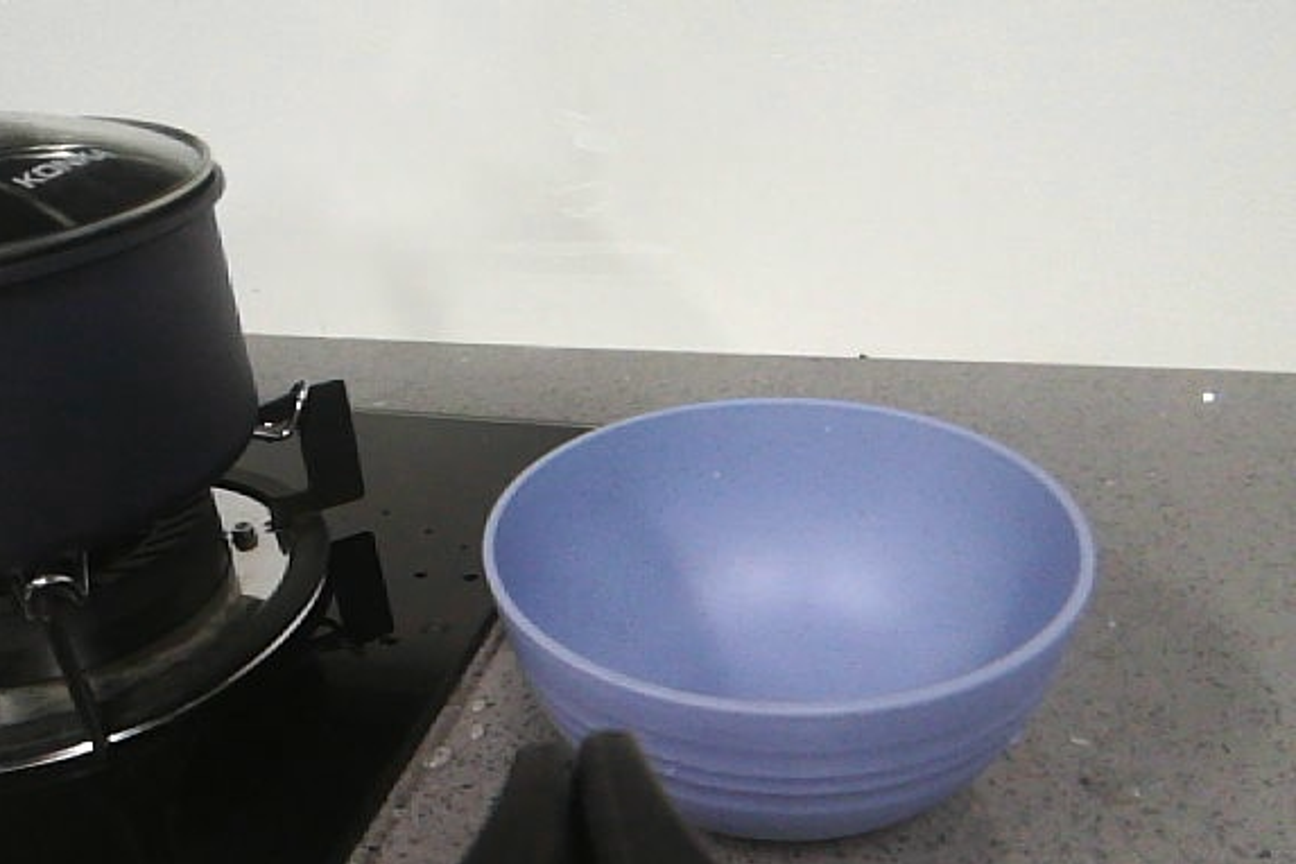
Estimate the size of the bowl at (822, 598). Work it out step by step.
Physical size ≈ 12.3 cm
Edge pixels: (503, 618), (1077, 618)
Size in pixels = 1077 - 503 = 574 px
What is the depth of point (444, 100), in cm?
56.1
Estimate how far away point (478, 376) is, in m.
0.563
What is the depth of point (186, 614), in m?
0.364
